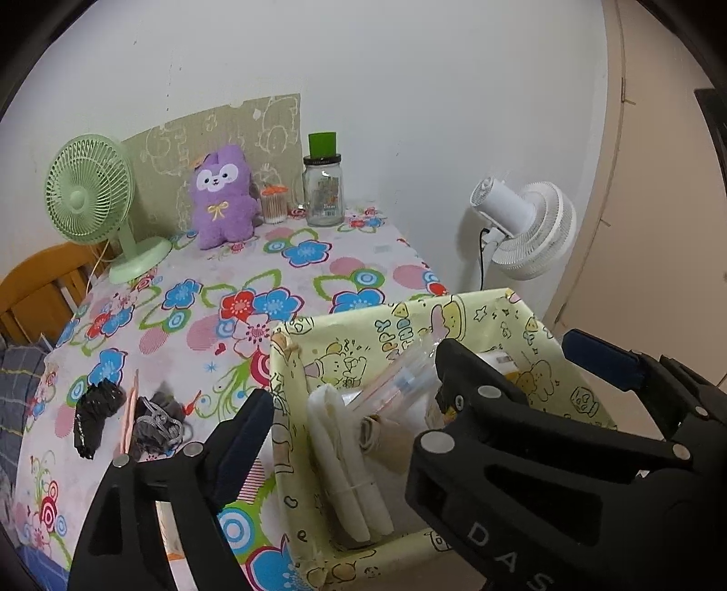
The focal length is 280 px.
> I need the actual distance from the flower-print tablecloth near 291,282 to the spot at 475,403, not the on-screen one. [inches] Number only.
14.1
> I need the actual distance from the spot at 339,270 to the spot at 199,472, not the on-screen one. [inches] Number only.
14.5
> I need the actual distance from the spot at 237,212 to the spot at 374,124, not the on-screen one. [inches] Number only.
14.5
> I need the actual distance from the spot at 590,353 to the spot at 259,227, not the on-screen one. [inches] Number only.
23.2
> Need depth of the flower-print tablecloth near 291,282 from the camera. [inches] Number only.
15.3
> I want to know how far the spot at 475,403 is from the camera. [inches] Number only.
2.6
